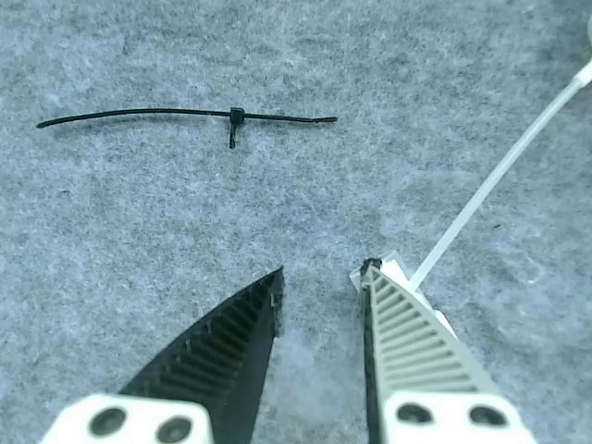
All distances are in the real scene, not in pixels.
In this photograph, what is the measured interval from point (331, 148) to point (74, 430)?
0.353 ft

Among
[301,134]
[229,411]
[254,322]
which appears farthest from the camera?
[301,134]

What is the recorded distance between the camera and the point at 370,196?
14.3 centimetres

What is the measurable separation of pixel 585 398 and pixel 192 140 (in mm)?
161

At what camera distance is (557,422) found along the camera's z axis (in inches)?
5.54

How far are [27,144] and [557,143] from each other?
18.9 cm

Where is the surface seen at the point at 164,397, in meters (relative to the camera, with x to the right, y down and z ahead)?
(-0.026, 0.035, 0.083)

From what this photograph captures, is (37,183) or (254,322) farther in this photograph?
(37,183)

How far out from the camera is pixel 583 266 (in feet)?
0.444

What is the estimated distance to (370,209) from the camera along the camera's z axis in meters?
0.144

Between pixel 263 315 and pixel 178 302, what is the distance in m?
0.054

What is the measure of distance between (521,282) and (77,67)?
17.5 cm

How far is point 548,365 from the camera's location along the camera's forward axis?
13.9 centimetres

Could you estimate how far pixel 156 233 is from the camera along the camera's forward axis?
15.7 cm

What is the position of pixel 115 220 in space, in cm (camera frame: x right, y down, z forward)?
(-6.8, -0.1, 15.9)

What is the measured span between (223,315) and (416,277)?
6.9 centimetres

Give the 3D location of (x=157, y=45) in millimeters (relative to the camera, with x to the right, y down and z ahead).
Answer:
(-50, -63, 151)

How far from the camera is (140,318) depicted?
0.526 feet

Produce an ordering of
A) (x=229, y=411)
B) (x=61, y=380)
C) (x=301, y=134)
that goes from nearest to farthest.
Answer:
(x=229, y=411) < (x=301, y=134) < (x=61, y=380)

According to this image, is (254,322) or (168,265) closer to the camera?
(254,322)

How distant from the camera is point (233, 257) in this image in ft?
0.501

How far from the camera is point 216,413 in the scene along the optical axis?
0.082 metres
